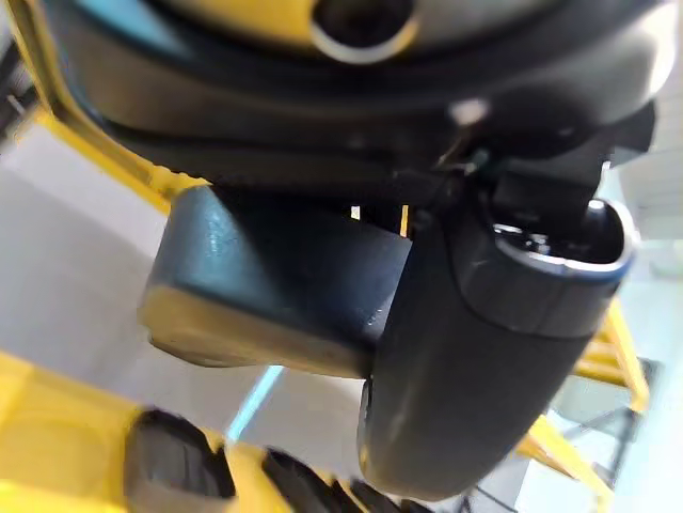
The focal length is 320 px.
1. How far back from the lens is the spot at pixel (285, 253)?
About 91 millimetres.
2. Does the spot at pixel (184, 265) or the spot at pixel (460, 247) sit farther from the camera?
The spot at pixel (184, 265).
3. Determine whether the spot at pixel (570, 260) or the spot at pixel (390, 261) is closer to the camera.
The spot at pixel (570, 260).
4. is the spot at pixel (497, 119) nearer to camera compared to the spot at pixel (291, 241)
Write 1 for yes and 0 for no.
1
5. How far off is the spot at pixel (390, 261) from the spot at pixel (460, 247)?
About 40 millimetres.
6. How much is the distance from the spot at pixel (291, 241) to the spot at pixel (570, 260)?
About 67 millimetres.
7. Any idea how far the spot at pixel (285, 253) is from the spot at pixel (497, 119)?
About 61 millimetres.
